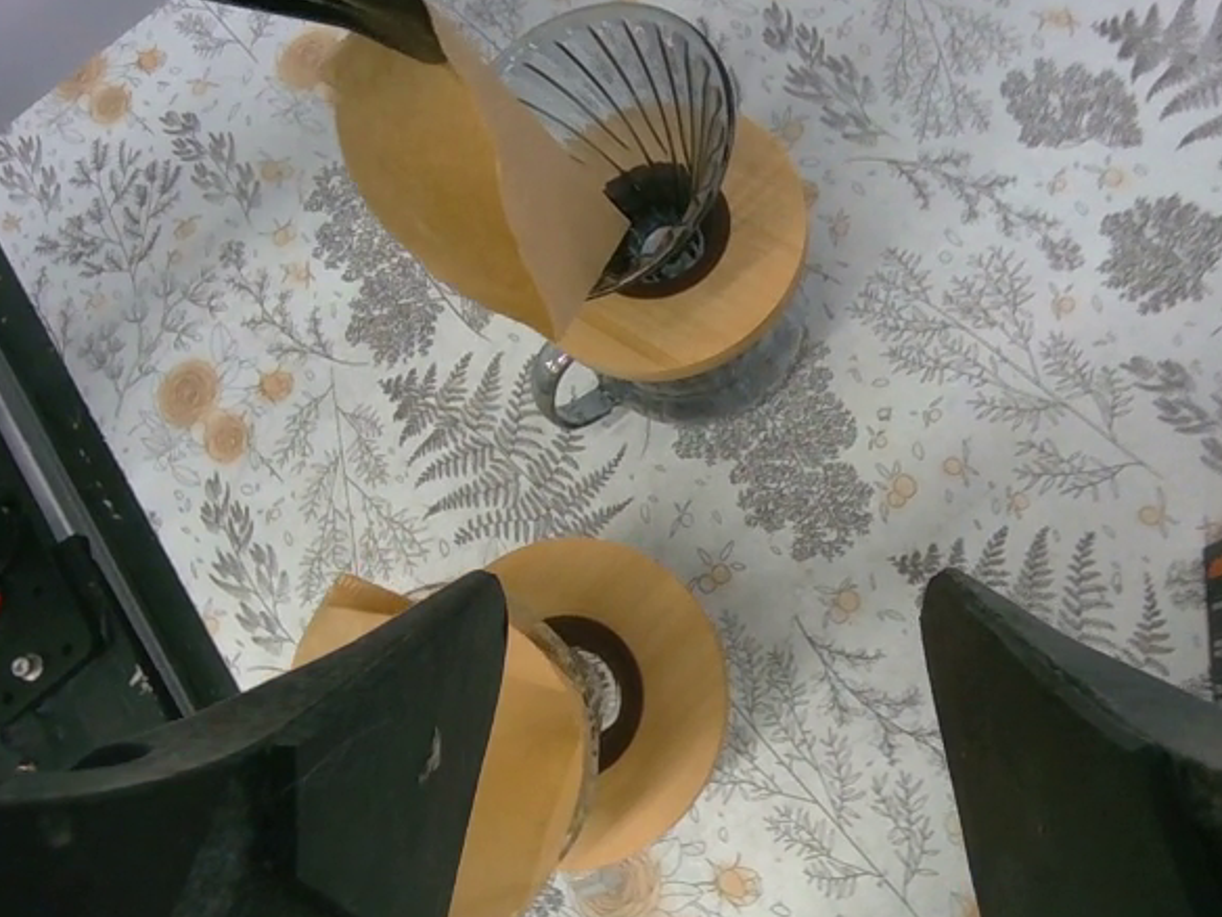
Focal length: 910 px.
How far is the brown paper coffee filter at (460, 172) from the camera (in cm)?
28.4
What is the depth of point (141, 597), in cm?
48.9
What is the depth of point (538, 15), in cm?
53.2
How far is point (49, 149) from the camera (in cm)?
57.6
